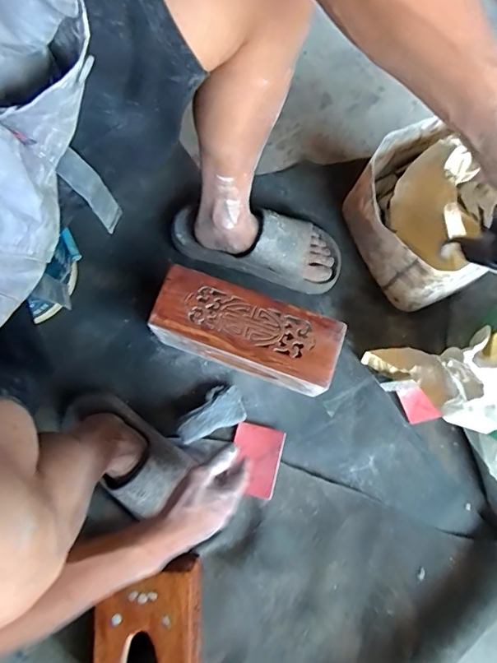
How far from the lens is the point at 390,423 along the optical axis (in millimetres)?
732

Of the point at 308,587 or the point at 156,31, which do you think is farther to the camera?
the point at 308,587

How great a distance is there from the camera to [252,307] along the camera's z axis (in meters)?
0.646

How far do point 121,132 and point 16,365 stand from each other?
9.76 inches

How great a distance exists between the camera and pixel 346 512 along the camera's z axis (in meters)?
0.702

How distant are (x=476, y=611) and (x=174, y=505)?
0.483m

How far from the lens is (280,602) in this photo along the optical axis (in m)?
0.666

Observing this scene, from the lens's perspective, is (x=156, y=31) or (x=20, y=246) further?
(x=156, y=31)

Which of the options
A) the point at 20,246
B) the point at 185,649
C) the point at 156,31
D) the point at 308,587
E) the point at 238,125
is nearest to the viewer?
the point at 20,246

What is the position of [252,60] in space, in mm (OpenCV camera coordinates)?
(3, -256, 443)

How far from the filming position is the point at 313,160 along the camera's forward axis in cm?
83.3

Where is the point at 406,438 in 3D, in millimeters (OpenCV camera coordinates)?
(245, 166, 728)

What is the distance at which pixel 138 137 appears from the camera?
477 mm

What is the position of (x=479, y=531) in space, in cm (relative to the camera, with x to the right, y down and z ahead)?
(34.6, 30.1, 70.3)

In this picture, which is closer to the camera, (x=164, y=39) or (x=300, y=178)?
(x=164, y=39)

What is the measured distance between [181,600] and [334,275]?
1.679 feet

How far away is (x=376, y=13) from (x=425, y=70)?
1.90 inches

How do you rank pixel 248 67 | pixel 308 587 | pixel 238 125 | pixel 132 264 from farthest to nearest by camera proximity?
pixel 132 264 → pixel 308 587 → pixel 238 125 → pixel 248 67

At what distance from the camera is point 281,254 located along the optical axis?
2.360ft

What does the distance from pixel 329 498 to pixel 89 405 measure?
38.4cm

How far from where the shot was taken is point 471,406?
0.565 m

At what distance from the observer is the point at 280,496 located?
0.698 m

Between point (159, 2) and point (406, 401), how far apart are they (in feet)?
1.973
